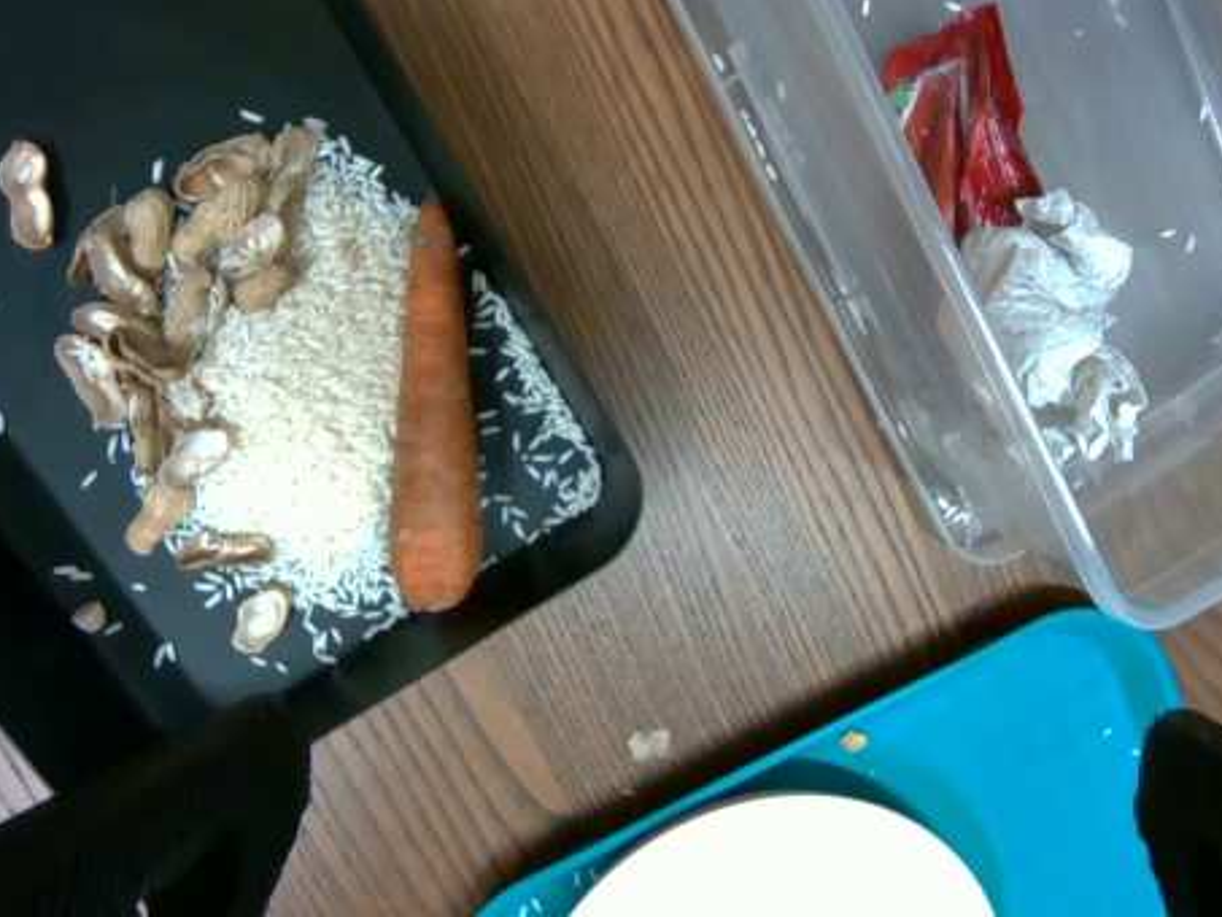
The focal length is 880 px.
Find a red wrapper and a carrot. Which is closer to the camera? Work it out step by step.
Red wrapper: pixel (948, 68), depth ≈ 29.0 cm
Carrot: pixel (432, 521), depth ≈ 26.3 cm
Depths: 26.3 < 29.0
Answer: carrot
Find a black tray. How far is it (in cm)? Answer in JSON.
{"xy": [95, 52], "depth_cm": 25.4}
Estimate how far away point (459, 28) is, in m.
0.278
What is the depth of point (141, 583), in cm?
27.4
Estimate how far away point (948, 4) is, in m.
0.307
